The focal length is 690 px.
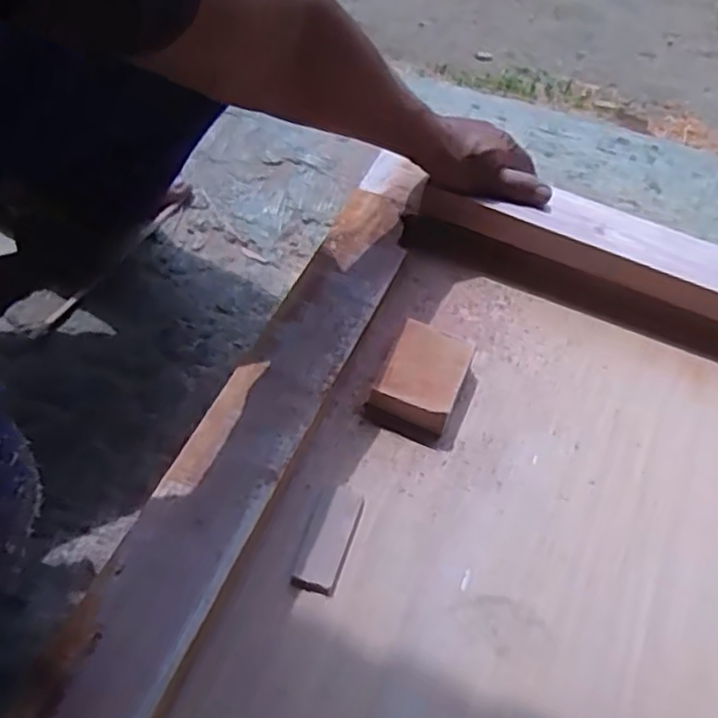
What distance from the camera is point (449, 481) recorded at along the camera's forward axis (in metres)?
0.542

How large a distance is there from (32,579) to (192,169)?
492 millimetres

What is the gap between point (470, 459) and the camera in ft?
1.818

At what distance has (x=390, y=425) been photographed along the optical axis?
56.5cm

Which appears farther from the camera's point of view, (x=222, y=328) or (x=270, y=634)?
(x=222, y=328)

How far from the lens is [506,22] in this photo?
4.180 feet

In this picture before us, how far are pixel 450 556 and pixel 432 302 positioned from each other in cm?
24.5

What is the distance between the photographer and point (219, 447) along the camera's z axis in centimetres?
51.2

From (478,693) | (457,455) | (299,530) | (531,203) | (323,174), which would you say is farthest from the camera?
(323,174)

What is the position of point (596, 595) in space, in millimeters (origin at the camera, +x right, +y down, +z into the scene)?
(171, 171, 498)

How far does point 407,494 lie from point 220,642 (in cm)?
17.1

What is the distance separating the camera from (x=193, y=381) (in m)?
0.657

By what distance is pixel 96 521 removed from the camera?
0.569 meters

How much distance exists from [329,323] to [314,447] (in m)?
0.107

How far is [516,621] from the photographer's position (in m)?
0.482

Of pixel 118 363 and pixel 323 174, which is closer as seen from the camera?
pixel 118 363

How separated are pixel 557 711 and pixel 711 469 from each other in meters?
0.244

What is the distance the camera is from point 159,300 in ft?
2.340

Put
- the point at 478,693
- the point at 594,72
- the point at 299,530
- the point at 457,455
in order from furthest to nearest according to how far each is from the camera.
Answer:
the point at 594,72
the point at 457,455
the point at 299,530
the point at 478,693

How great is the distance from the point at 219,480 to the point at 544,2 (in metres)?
1.236

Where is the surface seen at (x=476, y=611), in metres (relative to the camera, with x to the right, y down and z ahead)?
(0.082, 0.177, 0.482)

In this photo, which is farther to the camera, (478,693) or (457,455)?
(457,455)

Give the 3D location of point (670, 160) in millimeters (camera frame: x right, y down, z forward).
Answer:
(407, -260, 901)
